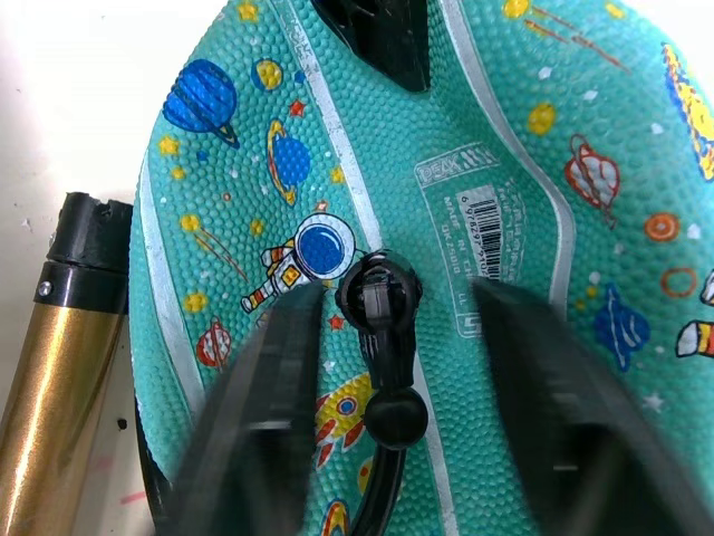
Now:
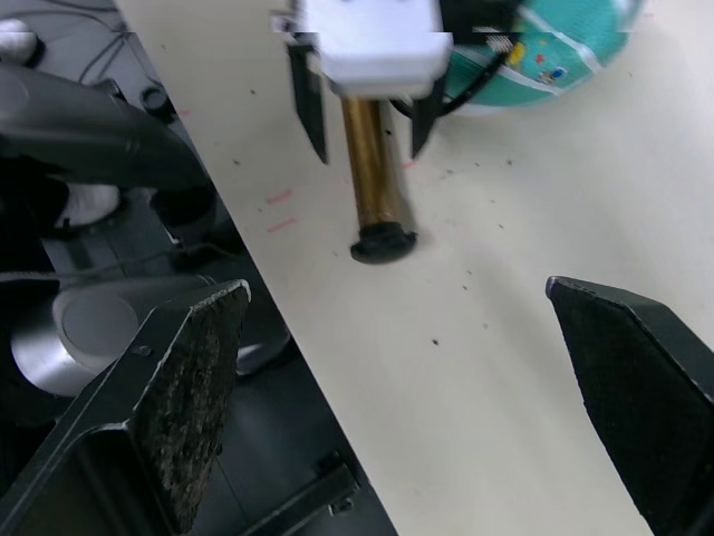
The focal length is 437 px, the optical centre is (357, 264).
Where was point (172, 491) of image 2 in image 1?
on the gripper
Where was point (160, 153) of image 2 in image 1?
out of view
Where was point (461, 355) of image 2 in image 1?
out of view
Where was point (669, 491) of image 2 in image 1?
on the gripper
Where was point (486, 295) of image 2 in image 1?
out of view
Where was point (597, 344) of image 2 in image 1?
on the gripper
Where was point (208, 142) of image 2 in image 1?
out of view
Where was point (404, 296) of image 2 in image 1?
out of view
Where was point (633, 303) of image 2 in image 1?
on the gripper
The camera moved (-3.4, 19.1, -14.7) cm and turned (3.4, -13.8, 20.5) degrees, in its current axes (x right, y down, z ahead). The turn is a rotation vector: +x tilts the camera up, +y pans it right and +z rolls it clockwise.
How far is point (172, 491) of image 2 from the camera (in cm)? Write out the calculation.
In image 1: it moves with the camera, so can't triangulate
Estimated depth ≈ 6.5 cm
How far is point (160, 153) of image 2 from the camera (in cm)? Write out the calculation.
In image 1: out of view, so can't triangulate
Estimated depth ≈ 56.8 cm
